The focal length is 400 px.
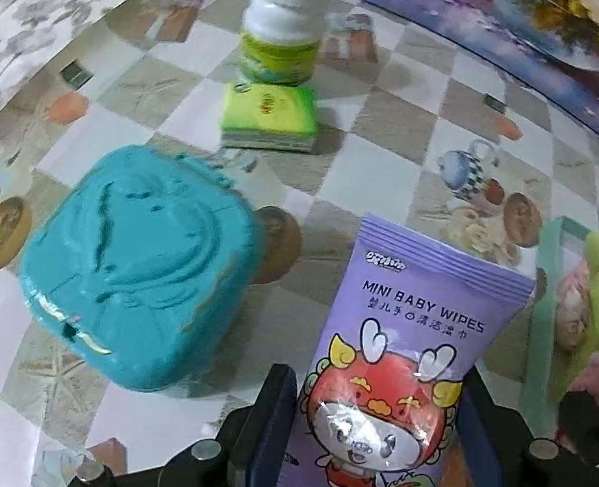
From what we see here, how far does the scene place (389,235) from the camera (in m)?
0.124

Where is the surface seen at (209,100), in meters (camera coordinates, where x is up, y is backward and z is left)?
(0.107, -0.283, 0.070)

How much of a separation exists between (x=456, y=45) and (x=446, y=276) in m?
0.391

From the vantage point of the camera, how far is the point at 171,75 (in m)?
0.288

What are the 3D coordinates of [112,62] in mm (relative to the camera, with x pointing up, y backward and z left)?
(147, -277, 158)

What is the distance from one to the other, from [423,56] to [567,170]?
0.183 meters

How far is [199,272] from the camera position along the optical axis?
0.132 m

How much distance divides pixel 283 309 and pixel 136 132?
6.33 inches

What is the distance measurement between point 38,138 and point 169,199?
0.593 feet

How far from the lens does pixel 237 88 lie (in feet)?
0.854

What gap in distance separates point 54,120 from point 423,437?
11.73 inches

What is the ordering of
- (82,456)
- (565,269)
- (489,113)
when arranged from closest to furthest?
(82,456) < (565,269) < (489,113)

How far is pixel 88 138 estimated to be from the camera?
247mm

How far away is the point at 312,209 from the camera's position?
253 millimetres

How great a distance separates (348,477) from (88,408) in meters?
0.149

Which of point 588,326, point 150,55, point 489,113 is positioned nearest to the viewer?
point 588,326

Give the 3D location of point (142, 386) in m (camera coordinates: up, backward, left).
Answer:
(-0.044, -0.116, 0.052)

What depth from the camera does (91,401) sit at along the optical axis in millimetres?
179

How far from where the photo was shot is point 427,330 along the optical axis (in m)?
0.106

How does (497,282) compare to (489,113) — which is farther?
(489,113)

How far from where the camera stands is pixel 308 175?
0.870ft

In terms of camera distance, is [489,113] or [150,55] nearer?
[150,55]

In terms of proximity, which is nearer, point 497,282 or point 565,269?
point 497,282
